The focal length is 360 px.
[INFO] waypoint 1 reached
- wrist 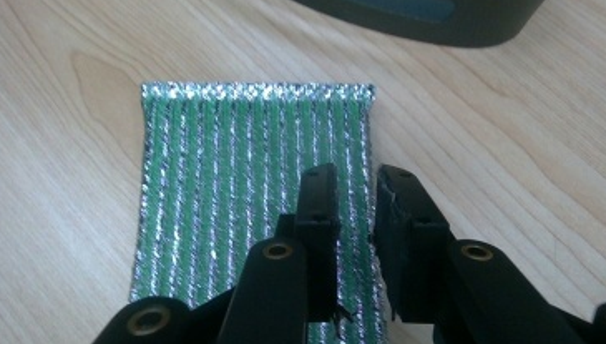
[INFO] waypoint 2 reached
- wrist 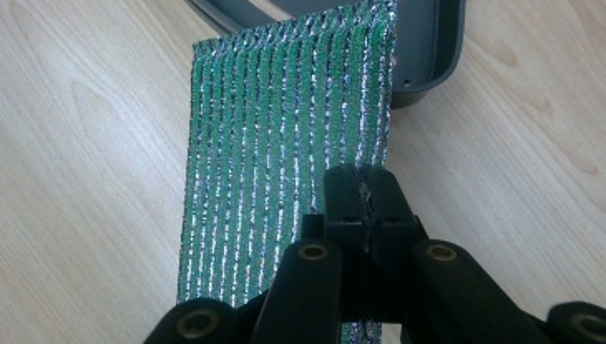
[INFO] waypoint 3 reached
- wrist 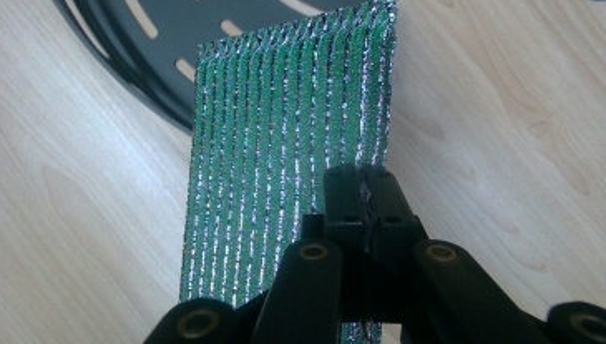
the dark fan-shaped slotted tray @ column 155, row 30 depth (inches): 9.7
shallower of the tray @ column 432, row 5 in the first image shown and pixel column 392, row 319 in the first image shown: pixel column 392, row 319 in the first image shown
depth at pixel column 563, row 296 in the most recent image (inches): 9.6
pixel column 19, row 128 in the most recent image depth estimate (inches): 9.7
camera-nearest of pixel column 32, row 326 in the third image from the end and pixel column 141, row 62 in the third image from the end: pixel column 32, row 326 in the third image from the end
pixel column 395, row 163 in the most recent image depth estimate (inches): 9.7
